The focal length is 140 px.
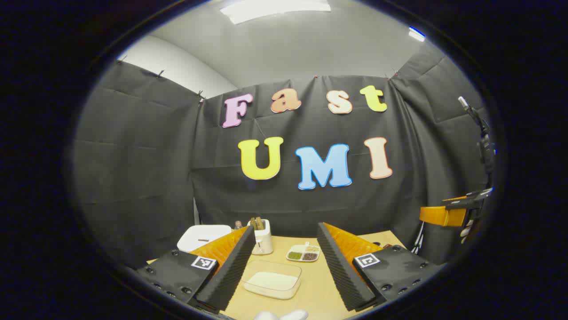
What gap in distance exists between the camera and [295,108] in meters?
1.03

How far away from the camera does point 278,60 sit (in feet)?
6.21

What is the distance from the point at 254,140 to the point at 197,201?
84.5 cm

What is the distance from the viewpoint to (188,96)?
43.20 inches

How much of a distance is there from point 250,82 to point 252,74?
1.051 ft

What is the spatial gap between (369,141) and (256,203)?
3.211 ft

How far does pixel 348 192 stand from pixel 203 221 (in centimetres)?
129.4

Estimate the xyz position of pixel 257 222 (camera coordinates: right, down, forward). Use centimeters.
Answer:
(-15.0, 38.4, 73.3)

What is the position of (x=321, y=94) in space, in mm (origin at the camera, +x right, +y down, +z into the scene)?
(302, -623, 1006)

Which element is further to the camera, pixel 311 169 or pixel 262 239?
pixel 311 169

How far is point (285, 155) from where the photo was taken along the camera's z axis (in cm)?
101.4

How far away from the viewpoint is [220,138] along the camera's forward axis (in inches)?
45.27

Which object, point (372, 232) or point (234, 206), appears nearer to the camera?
point (372, 232)

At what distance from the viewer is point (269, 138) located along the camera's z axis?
104.8 centimetres

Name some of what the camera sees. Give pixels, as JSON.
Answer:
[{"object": "wooden table", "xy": [319, 289]}]

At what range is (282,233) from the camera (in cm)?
95.8

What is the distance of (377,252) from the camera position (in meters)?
0.06

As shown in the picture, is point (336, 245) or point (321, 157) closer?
point (336, 245)
